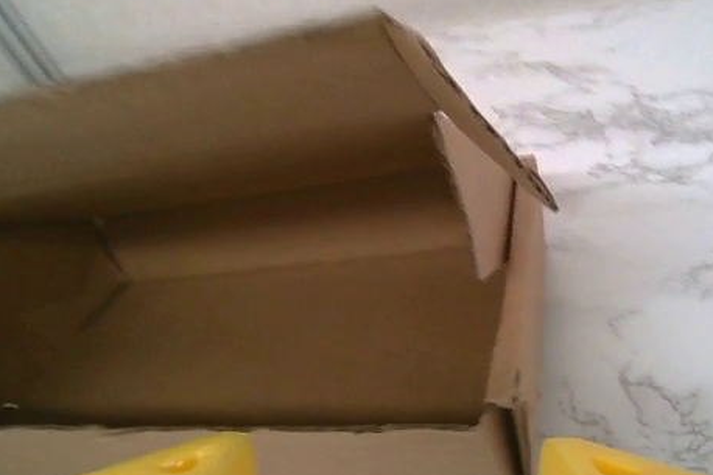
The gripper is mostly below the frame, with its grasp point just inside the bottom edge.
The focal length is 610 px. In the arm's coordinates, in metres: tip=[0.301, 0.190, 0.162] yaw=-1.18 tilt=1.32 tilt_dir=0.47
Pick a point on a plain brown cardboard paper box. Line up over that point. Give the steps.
Plain brown cardboard paper box: at (277, 239)
Spot straight below the gripper: below the picture
Gap right in the picture ≈ -0.106 m
Gap up in the picture ≈ 0.211 m
Picture right, in the arm's axes = (cos(yaw), sin(yaw)) = (cos(-1.18), sin(-1.18)) = (0.381, -0.925)
Picture up, in the arm's axes = (-sin(yaw), cos(yaw)) = (0.925, 0.381)
Move = gap right × picture right + gap up × picture up = -0.106 × (0.381, -0.925) + 0.211 × (0.925, 0.381) = (0.155, 0.178) m
New position = tip + move = (0.301, 0.190) + (0.155, 0.178) = (0.456, 0.368) m
Length of the move = √(0.155² + 0.178²) = 0.236 m
Lined up before moving (within 0.02 m)? 0.236 ≥ 0.02, so no
